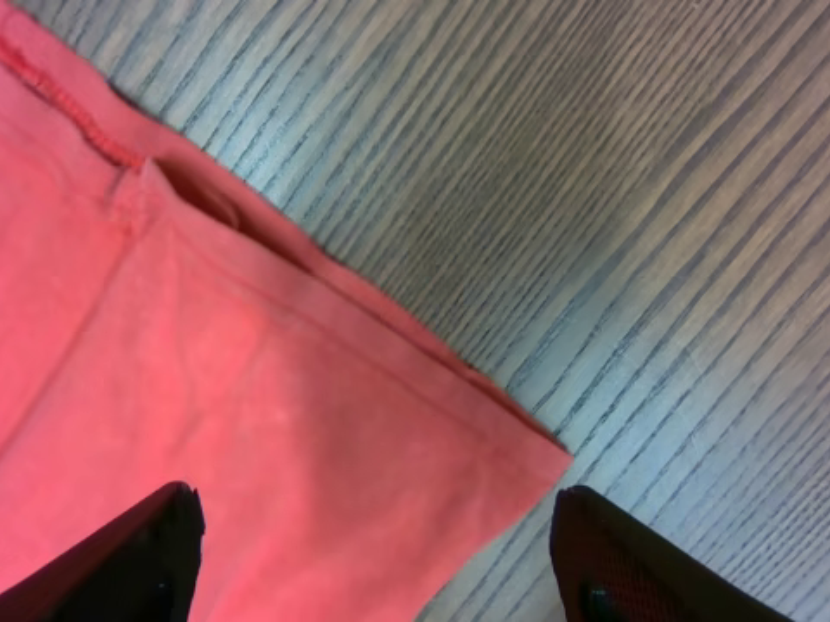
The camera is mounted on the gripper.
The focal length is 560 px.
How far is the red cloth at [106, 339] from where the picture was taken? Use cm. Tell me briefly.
The red cloth appears at a camera distance of 19cm.
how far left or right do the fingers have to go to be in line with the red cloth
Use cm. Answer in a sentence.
The lateral move that lines the hand up with the red cloth is 9cm left.
